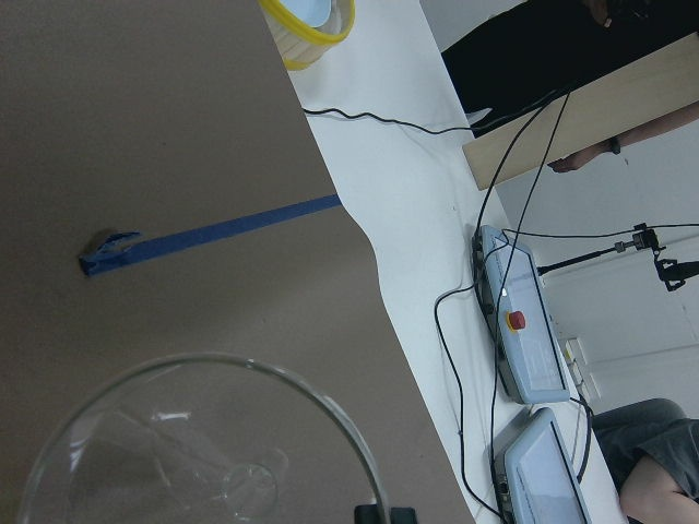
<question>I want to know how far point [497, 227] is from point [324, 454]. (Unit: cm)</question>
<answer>77.6 centimetres</answer>
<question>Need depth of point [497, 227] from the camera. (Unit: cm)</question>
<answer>100.5 centimetres</answer>
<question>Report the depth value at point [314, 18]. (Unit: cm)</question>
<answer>59.2 centimetres</answer>
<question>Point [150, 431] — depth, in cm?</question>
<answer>23.6 centimetres</answer>
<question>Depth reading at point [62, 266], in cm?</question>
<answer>23.3 centimetres</answer>
